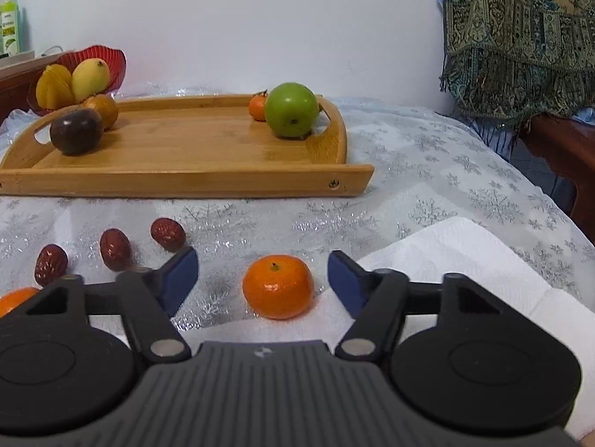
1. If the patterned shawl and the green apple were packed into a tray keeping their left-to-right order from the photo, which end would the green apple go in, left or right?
Left
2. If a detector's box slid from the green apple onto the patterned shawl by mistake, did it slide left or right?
Right
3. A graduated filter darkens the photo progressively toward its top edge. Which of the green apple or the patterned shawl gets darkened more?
The patterned shawl
